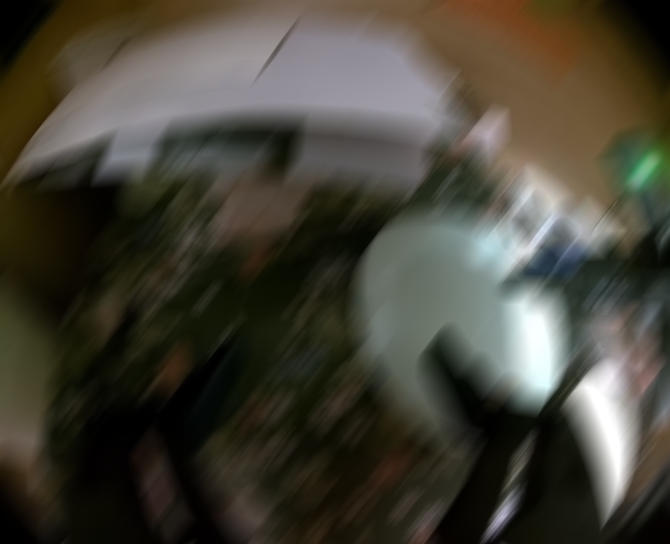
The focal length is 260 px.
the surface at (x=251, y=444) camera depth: 0.103 m
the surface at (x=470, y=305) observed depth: 0.174 m
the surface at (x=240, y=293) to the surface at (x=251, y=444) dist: 0.089 m
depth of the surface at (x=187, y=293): 0.146 m
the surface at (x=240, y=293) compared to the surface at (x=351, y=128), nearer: the surface at (x=351, y=128)
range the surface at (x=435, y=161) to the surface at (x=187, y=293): 0.175 m
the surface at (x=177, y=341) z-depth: 0.128 m
